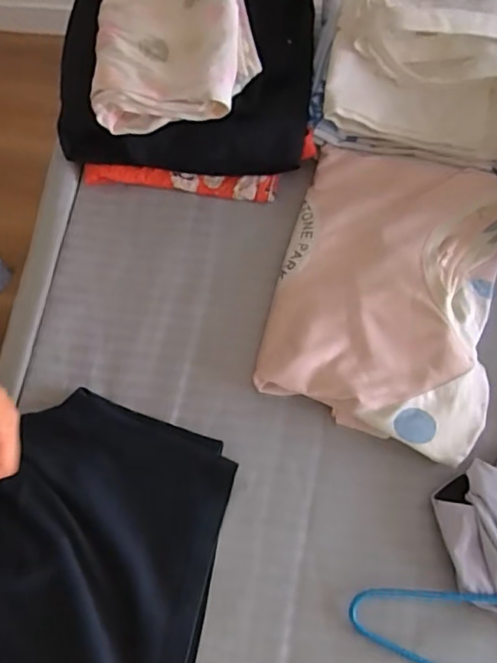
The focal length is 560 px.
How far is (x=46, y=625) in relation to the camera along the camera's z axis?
0.440 metres

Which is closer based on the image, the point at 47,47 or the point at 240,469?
the point at 240,469

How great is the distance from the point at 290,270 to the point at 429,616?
13.38 inches

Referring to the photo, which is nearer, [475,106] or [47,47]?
[475,106]

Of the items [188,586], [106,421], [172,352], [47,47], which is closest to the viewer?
[188,586]

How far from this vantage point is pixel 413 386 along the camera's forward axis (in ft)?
1.665

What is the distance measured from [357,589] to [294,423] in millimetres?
156

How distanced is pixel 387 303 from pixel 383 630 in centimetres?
28.7

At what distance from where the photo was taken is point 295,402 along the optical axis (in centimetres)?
53.5

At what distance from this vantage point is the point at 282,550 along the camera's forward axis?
1.587 ft

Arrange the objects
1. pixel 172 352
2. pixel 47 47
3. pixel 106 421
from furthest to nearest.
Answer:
pixel 47 47 > pixel 172 352 > pixel 106 421

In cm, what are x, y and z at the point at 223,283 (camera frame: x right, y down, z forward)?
(-2.6, -4.9, 59.3)

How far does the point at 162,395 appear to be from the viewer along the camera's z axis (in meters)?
0.538

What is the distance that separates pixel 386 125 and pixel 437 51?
0.094 metres

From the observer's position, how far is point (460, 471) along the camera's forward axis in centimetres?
50.8

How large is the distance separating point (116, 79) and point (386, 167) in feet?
0.955

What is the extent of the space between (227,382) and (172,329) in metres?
0.080

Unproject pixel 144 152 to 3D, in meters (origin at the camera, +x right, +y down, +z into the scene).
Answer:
(-0.113, -0.191, 0.617)

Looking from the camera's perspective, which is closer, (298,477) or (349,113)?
(298,477)

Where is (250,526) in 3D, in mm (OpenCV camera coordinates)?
(1, 176, 488)

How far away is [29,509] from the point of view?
477 mm

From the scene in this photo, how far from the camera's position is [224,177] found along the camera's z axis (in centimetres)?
62.1

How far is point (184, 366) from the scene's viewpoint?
55.1 centimetres
